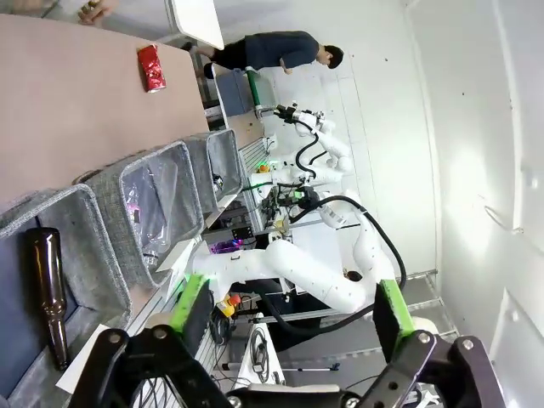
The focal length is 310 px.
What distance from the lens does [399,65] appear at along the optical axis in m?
3.185

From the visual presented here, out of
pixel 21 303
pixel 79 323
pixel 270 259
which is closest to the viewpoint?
pixel 21 303

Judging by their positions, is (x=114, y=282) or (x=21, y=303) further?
(x=114, y=282)

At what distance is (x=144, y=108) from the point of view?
0.699 meters

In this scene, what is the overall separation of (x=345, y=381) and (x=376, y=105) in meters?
3.095

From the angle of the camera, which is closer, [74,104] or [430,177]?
[74,104]

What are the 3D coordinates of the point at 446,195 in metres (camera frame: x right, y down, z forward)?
(2.010, -0.146, 3.158)

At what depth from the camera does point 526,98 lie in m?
1.370

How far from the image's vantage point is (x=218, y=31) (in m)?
1.433

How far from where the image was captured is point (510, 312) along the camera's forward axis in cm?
188.3

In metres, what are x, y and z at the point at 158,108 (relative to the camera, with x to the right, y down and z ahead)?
(-0.309, -0.273, 0.773)

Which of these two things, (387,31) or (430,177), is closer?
(387,31)

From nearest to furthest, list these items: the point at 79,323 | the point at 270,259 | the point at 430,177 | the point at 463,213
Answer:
the point at 79,323
the point at 270,259
the point at 463,213
the point at 430,177

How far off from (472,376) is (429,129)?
3845 mm

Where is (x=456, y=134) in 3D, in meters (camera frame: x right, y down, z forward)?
(1.819, -0.726, 2.597)

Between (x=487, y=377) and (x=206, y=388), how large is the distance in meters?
0.090

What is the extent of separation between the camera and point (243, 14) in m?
3.291

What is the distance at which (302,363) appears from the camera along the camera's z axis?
10.079 feet

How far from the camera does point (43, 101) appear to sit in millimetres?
385

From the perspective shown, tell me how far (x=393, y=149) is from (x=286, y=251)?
3.005 metres

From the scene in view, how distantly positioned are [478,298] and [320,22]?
3520 millimetres

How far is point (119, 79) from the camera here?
0.603 metres

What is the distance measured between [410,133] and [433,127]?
0.325 m
